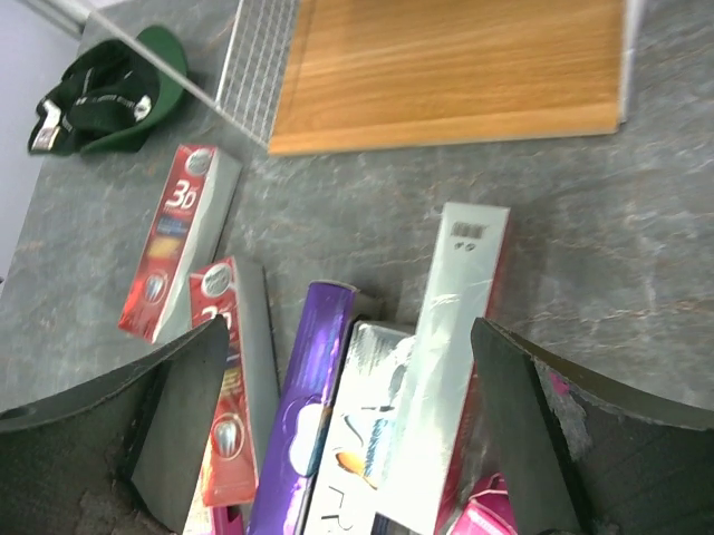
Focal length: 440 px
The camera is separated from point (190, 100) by 20.3 inches.
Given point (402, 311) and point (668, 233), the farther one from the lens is point (402, 311).
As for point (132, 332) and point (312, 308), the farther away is point (132, 332).
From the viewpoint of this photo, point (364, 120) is 14.7 inches away.
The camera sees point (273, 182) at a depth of 16.8 inches.
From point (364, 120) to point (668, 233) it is 9.4 inches.
